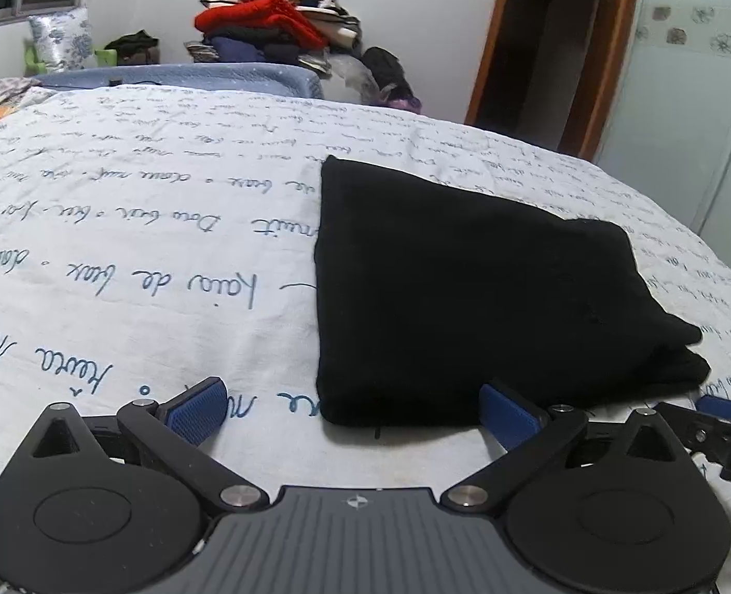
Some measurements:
Q: Verify: the dark doorway at column 542, row 49 has smaller depth from the camera than the black pants at column 465, row 282. Reply YES or NO.
A: NO.
Q: Estimate the real-world distance between the dark doorway at column 542, row 49 and the white bed cover at column 101, row 235.
A: Just about 381.1 centimetres.
Q: Guess how far the spot at pixel column 456, row 401 is from the lens.
A: Roughly 14.5 centimetres from the viewpoint.
Q: ok so the spot at pixel column 86, row 358 and the white bed cover at column 101, row 235, which one is further away from the camera in this shot
A: The white bed cover at column 101, row 235, it's more distant.
Q: Which of these is closer to the viewer: the spot at pixel column 418, row 417 or the spot at pixel column 148, row 50?
A: the spot at pixel column 418, row 417
Q: What is the depth value of the spot at pixel column 682, row 228?
A: Approximately 49.5 centimetres.
Q: The spot at pixel column 118, row 87 — depth?
A: Approximately 57.6 centimetres.
